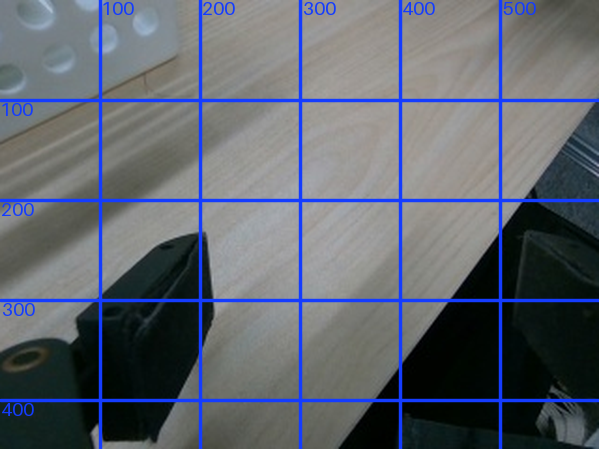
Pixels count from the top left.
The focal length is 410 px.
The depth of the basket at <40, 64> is 12.5 cm.
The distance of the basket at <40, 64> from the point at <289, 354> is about 11.1 cm.
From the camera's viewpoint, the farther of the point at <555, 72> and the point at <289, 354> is the point at <555, 72>.
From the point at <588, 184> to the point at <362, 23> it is 107.2 cm.
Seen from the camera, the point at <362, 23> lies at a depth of 19.0 cm.
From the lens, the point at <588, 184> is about 98.6 cm away.
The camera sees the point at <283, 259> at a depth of 12.9 cm.
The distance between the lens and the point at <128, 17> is 13.3 cm.
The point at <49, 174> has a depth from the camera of 13.3 cm.
